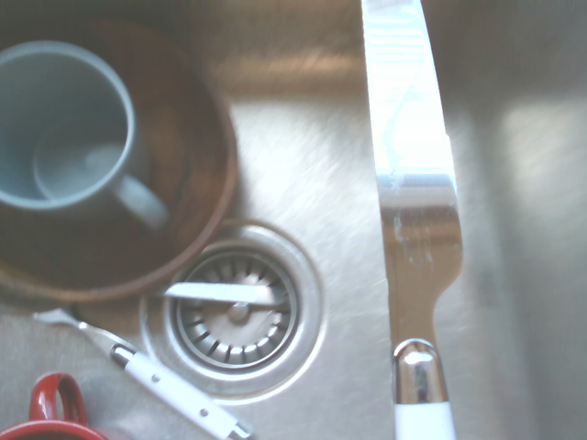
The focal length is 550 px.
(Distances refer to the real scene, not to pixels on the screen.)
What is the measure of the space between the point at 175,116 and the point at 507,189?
222 mm

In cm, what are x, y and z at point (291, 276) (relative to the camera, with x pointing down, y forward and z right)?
(3.7, 37.0, -0.1)

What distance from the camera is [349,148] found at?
390 millimetres

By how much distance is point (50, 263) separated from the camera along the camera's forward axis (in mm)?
357

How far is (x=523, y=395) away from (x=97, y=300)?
0.261 m

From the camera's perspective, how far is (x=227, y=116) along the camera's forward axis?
350mm

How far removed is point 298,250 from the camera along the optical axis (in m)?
0.377

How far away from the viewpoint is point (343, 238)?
377mm

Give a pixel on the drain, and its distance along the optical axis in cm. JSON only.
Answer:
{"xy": [240, 338], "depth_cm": 36.7}

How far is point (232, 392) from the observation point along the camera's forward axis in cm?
35.5

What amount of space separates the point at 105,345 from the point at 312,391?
0.134 m

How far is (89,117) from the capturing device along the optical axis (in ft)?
1.187

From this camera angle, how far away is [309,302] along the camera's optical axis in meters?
0.367

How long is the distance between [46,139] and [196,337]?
0.529ft

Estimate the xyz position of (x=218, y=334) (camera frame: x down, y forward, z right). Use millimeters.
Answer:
(75, 368, -49)
